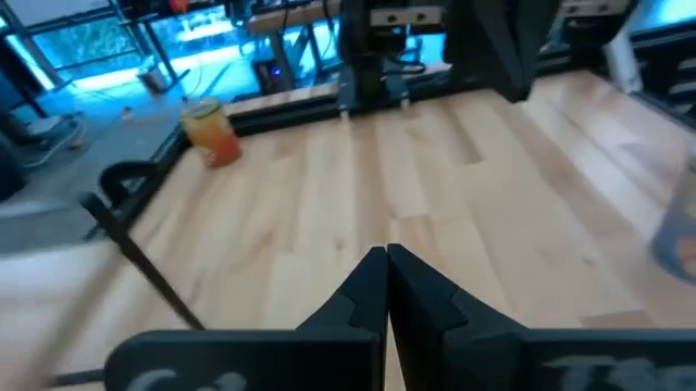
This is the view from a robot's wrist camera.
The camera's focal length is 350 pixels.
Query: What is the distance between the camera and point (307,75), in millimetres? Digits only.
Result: 2486
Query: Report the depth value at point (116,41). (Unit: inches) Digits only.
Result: 144.7
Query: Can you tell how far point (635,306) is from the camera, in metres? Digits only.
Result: 0.265
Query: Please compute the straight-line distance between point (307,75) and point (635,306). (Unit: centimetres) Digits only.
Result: 247.6
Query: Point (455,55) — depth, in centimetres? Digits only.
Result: 24.9
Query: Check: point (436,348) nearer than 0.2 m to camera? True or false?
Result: True
